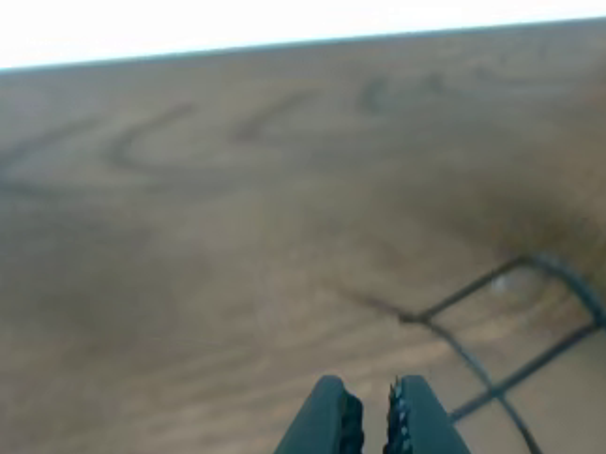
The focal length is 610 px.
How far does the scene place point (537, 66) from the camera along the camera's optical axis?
28.32 inches

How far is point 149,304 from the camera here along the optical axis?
43.1cm

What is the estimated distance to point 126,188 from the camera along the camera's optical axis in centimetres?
47.6

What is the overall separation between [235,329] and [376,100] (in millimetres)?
287

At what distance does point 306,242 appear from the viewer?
490mm

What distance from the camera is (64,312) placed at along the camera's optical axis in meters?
0.414

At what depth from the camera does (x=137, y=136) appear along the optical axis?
0.506 metres

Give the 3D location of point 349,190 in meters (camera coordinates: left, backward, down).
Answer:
(-0.042, -0.533, -0.032)

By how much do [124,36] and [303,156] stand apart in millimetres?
179

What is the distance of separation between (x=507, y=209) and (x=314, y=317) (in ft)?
0.769

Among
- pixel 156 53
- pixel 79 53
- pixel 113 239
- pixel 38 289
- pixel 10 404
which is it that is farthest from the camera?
pixel 156 53

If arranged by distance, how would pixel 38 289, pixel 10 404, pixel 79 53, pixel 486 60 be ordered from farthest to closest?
pixel 486 60
pixel 79 53
pixel 38 289
pixel 10 404

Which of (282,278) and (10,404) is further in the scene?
(282,278)

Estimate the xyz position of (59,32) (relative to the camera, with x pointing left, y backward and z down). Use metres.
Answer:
(0.189, -0.494, -0.153)

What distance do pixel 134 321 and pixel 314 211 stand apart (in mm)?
167

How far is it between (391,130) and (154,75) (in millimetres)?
222

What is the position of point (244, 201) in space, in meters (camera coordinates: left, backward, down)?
(0.045, -0.497, -0.021)

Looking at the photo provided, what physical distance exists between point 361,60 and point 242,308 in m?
0.316

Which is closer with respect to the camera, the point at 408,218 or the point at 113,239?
the point at 113,239

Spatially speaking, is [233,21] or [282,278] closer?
[282,278]

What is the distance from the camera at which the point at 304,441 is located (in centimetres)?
7.3

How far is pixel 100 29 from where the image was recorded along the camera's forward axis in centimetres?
50.8

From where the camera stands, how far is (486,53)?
705 mm
